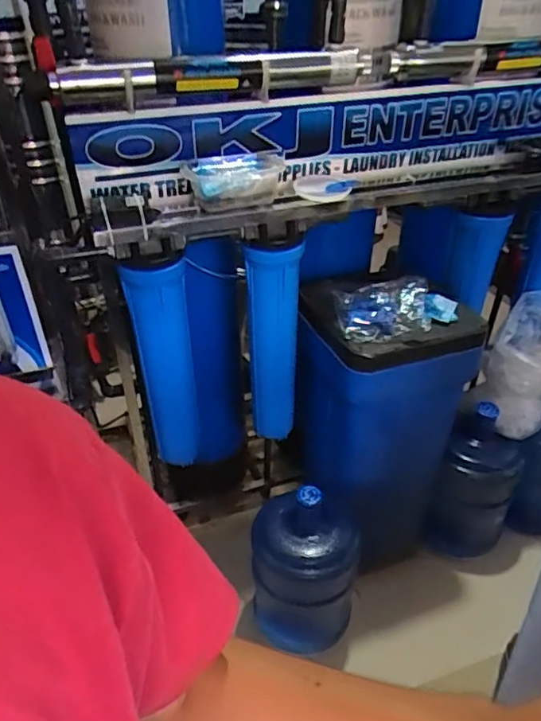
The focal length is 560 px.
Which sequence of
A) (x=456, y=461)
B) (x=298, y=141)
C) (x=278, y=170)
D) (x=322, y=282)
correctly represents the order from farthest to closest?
(x=456, y=461), (x=322, y=282), (x=298, y=141), (x=278, y=170)

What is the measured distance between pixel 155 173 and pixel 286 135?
0.860ft

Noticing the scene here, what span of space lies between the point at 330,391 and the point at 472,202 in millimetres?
477

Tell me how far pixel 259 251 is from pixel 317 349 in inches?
9.97

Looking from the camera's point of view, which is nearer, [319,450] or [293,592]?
[293,592]

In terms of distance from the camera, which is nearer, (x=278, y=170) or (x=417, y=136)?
(x=278, y=170)

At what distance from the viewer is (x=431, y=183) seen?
1173mm

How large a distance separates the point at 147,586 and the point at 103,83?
899mm

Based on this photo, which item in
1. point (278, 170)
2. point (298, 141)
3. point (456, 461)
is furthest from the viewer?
point (456, 461)

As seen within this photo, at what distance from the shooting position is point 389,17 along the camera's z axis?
3.792 feet

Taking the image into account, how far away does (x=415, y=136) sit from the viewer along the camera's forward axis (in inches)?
46.88

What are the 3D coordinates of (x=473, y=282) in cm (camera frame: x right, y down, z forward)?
(55.6, -20.9, 155.5)

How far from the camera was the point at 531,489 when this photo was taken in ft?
5.035

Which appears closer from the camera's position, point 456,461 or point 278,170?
point 278,170

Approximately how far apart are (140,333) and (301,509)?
0.529m

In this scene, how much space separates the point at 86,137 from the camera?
100.4 cm

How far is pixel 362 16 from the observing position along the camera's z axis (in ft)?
3.659

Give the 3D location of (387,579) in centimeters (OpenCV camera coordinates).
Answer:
(32.9, 62.0, 155.2)

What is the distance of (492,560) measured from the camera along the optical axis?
5.069 feet

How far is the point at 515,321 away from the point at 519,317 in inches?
1.23

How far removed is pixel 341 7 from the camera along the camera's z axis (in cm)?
103.7

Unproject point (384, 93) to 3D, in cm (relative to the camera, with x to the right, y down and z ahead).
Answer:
(22.4, -52.1, 114.0)

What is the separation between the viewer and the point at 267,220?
3.495ft
